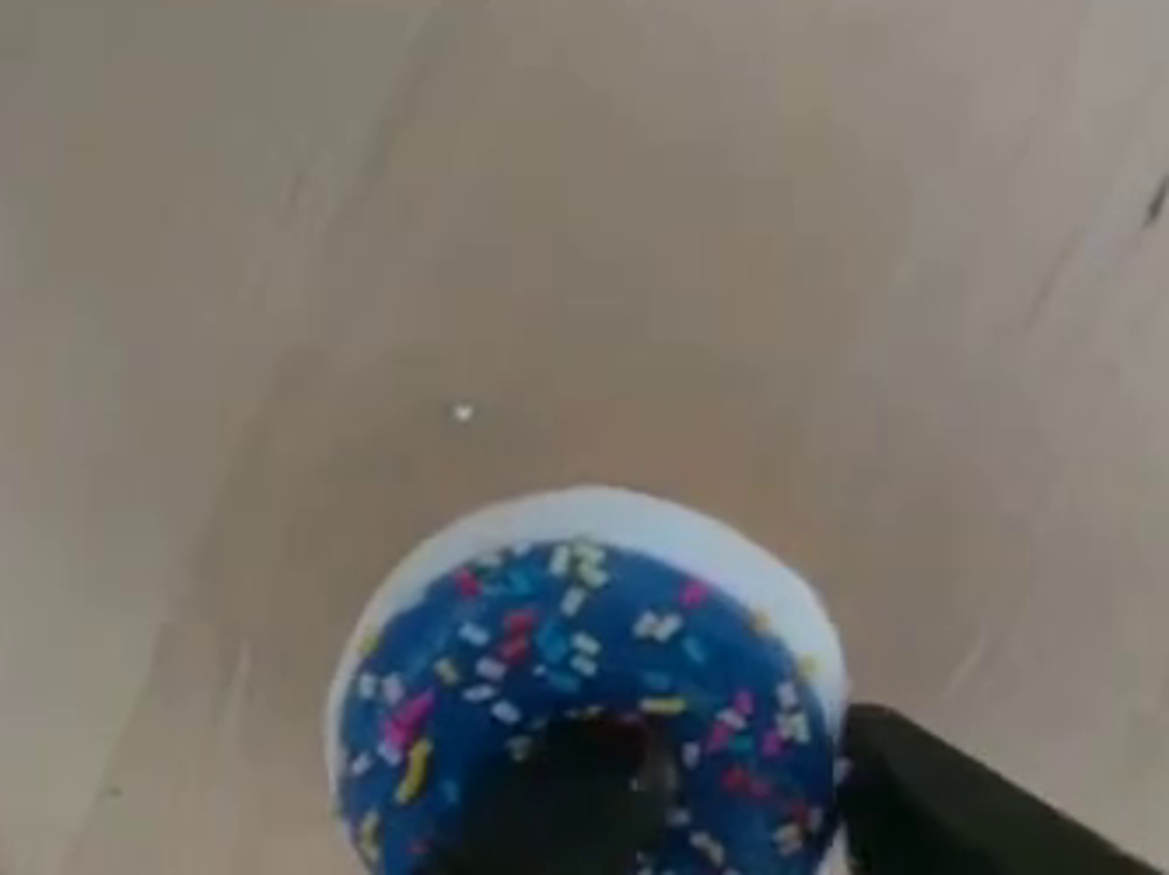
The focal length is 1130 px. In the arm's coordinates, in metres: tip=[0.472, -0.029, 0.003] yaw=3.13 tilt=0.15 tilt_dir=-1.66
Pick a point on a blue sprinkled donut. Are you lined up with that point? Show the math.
Blue sprinkled donut: pixel (582, 631)
Going straight down, the gripper lands at: (713, 772)
Error right in the image ≈ -0.013 m
Error up in the image ≈ 0.018 m
Image right, in the arm's axes = (cos(yaw), sin(yaw)) = (cos(3.13), sin(3.13)) = (-1.000, 0.012)
Image up, in the arm's axes = (-sin(yaw), cos(yaw)) = (-0.012, -1.000)
Move = error right × image right + error up × image up = -0.013 × (-1.000, 0.012) + 0.018 × (-0.012, -1.000) = (0.013, -0.018) m
New position = tip + move = (0.472, -0.029) + (0.013, -0.018) = (0.485, -0.047) m
Distance to move = √(0.013² + (-0.018)²) = 0.022 m
Lined up (within 0.02 m)? 0.022 ≥ 0.02, so no
